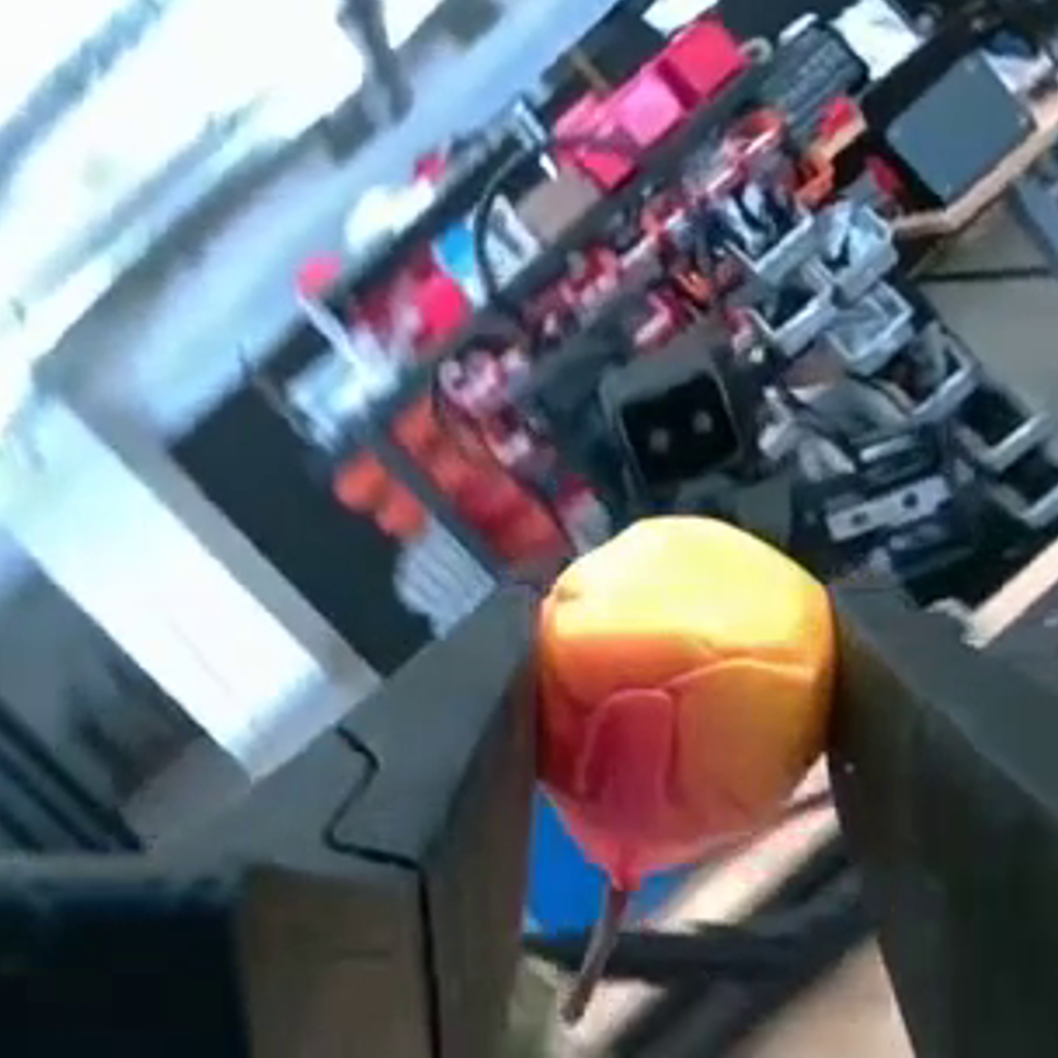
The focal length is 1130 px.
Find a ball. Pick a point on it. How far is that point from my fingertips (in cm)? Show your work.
Where the fingertips would meet: at (669, 631), depth ≈ 10.9 cm
Ball: at (683, 642), depth ≈ 9.4 cm
Ahead = object depth - fingertip depth = 9.4 - 10.9 = -1.5 cm
Right of the fingertips ≈ 0.0 cm
Down from the fingertips ≈ -0.2 cm
Total distance = √(ahead² + right² + down²) = √((-1.5)² + 0.0² + (-0.2)²) = 1.5 cm
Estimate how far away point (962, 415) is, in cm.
225.8
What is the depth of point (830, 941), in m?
0.60
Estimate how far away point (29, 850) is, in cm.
56.1
